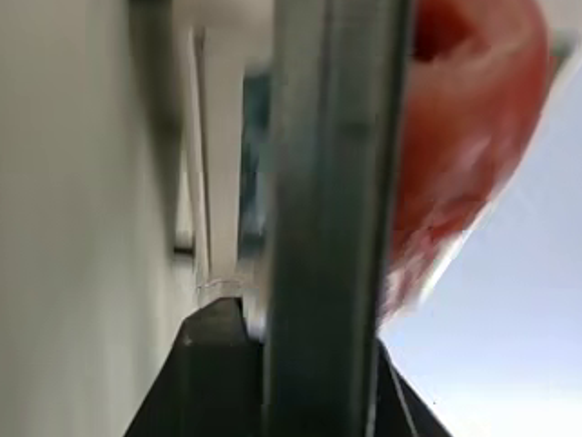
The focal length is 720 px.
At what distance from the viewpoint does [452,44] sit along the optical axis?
0.255 feet

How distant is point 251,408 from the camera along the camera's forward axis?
67 millimetres

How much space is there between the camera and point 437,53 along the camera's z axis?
0.078 meters

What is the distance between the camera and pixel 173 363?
72 millimetres
